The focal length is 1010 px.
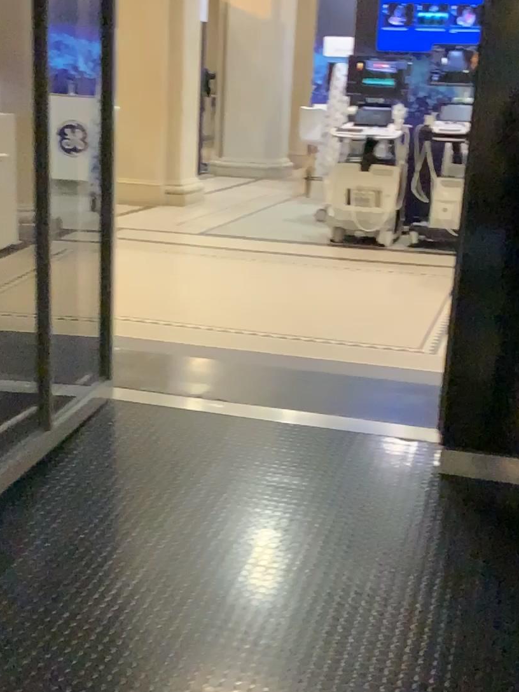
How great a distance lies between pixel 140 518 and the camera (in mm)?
3124

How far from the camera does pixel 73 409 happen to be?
12.3ft

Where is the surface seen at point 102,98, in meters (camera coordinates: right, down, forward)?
(-0.60, -0.94, 3.83)

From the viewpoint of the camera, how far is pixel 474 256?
3404 millimetres

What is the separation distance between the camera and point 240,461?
11.8ft

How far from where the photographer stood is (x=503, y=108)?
3.22 metres

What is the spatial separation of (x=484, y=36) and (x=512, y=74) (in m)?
0.16

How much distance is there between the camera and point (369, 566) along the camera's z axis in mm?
2896

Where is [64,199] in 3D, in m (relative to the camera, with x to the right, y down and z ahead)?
(-0.72, -0.54, 3.74)

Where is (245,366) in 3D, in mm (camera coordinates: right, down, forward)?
(-65, 93, 4680)

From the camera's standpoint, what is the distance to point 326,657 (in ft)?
8.10

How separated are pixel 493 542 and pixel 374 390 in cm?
141

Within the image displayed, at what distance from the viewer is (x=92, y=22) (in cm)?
373

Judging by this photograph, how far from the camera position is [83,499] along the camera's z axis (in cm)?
323
